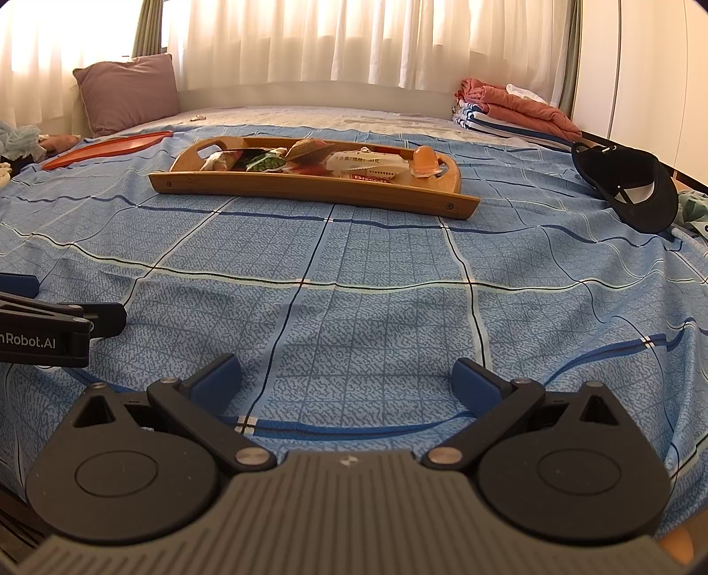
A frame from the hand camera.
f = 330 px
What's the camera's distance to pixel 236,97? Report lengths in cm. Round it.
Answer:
~151 centimetres.
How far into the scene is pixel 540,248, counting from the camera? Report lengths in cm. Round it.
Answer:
~26 centimetres.
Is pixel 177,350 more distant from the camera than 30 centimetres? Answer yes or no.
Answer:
No.
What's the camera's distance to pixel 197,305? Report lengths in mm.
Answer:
~175 millimetres.
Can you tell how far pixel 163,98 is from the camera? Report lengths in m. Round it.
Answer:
~1.32 metres.
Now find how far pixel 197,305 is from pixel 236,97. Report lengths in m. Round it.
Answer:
~1.76 metres.
